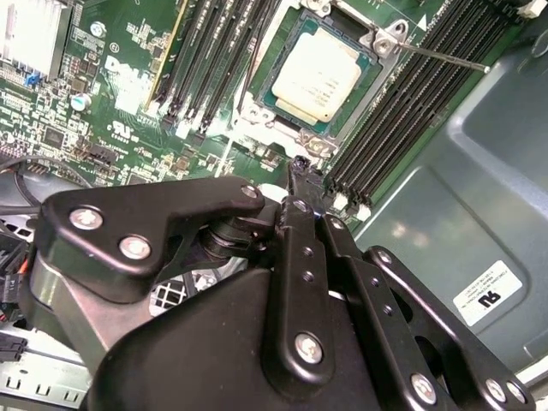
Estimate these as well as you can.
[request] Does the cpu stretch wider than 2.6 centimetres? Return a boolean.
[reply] true
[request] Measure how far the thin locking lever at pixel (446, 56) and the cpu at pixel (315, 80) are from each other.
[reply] 7.1 centimetres
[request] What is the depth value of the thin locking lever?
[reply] 15.3 centimetres
